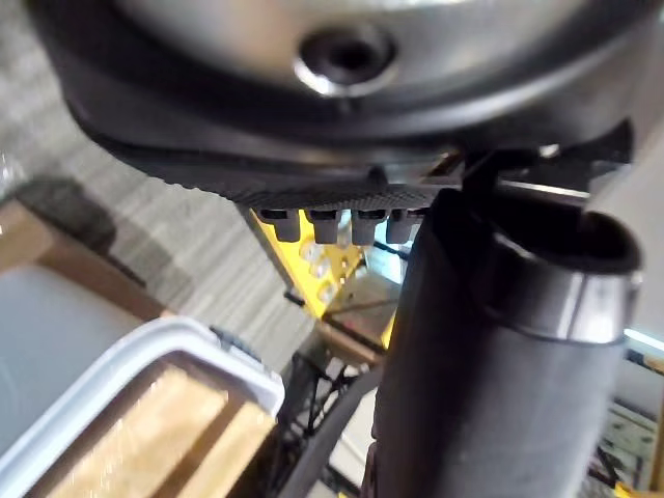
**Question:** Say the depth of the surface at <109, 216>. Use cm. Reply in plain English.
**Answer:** Looking through the camera, the surface at <109, 216> is about 73.0 centimeters away.

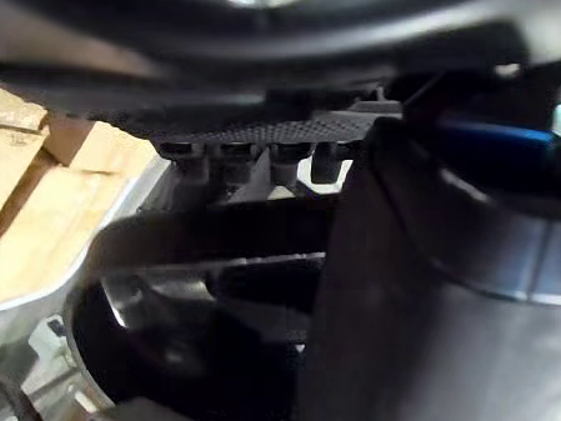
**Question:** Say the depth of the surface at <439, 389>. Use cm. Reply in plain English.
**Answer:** Looking through the camera, the surface at <439, 389> is about 5.5 centimeters away.

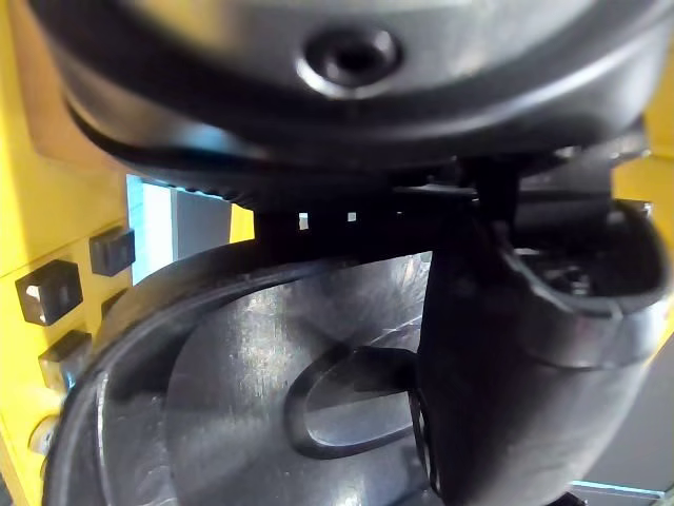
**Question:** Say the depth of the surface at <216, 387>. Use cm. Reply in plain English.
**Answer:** Looking through the camera, the surface at <216, 387> is about 10.8 centimeters away.

